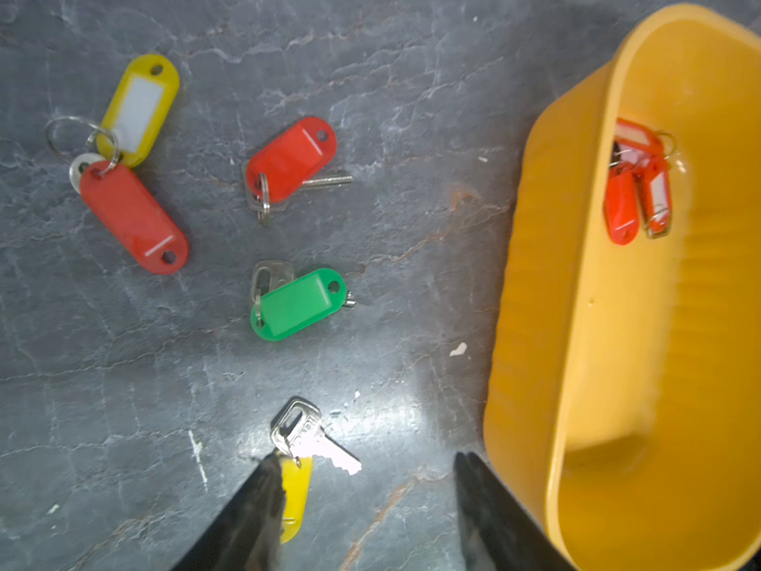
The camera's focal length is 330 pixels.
Would it be a mistake to describe the yellow-tagged key at x=138, y=109 as being to the right of the yellow tag at x=296, y=477 in this photo?
yes

If you cut out the red-tagged key at x=115, y=194 and the yellow tag at x=296, y=477 and pasted them in a row keeping their left-to-right order, which would be leftmost, the red-tagged key at x=115, y=194 or the yellow tag at x=296, y=477?
the red-tagged key

